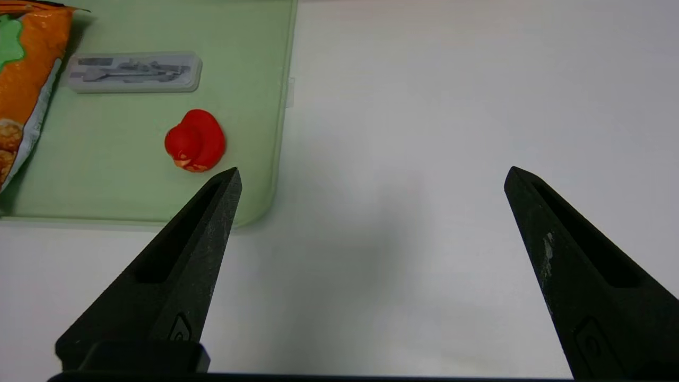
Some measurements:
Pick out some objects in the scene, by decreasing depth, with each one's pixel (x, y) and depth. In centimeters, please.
clear plastic case: [144, 71], 31.0 cm
green plastic tray: [98, 158], 30.2 cm
orange snack bag: [34, 35], 30.0 cm
red rubber duck: [198, 143], 26.1 cm

